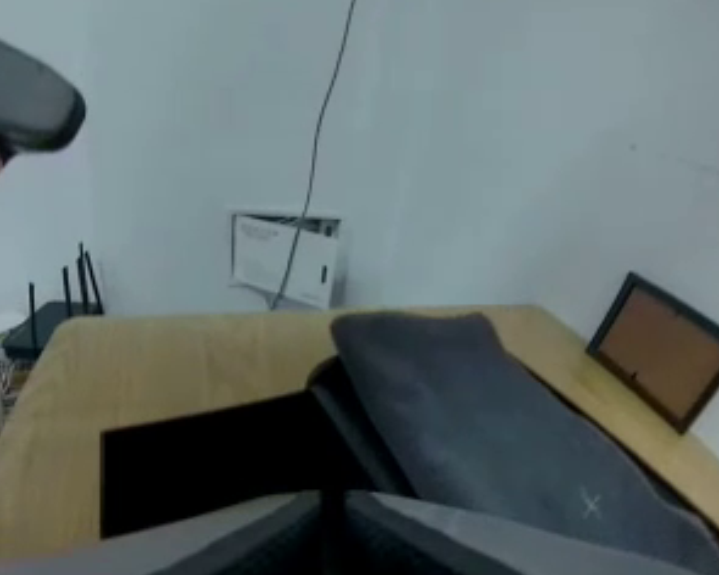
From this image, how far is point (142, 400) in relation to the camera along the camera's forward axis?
23.7cm

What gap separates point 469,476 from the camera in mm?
136

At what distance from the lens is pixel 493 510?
12.3cm

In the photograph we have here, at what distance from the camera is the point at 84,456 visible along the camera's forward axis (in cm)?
18.2

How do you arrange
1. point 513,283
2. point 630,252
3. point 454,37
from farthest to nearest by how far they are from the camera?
point 454,37 → point 513,283 → point 630,252

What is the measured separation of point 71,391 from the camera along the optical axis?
0.227m

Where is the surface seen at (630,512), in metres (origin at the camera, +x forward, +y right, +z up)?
(0.127, 0.122, -0.097)

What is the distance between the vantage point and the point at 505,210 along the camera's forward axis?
1.906 feet

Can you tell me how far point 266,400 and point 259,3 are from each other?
87.1cm

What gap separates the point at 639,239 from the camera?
14.73 inches

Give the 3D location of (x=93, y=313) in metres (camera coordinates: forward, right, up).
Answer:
(0.816, -0.686, -0.057)

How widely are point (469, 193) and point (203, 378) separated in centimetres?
56.9

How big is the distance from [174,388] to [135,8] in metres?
0.840

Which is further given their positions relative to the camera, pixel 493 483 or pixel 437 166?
pixel 437 166

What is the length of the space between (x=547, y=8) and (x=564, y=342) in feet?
1.605

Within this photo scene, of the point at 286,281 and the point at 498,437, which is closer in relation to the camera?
the point at 498,437

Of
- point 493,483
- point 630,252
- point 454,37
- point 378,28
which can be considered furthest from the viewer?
point 378,28

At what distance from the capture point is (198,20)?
670 mm

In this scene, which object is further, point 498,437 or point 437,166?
point 437,166

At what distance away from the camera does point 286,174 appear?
891 mm

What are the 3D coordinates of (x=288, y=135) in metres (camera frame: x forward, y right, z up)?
(0.849, -0.166, 0.369)

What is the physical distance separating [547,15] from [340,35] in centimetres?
48.1

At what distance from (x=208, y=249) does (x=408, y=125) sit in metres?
0.590
